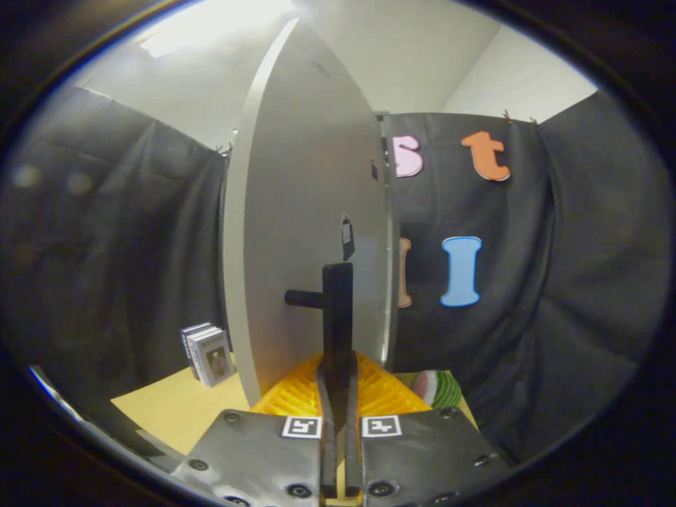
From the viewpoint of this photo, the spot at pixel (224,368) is 71.6 cm away.
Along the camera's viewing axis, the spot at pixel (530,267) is 76.2 cm out.
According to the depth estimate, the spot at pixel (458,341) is 88.1 cm from the camera.
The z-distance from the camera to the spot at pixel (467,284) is 86.0 cm.
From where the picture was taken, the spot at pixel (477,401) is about 86.3 cm away.
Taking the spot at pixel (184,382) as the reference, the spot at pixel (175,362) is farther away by 12.9 cm.
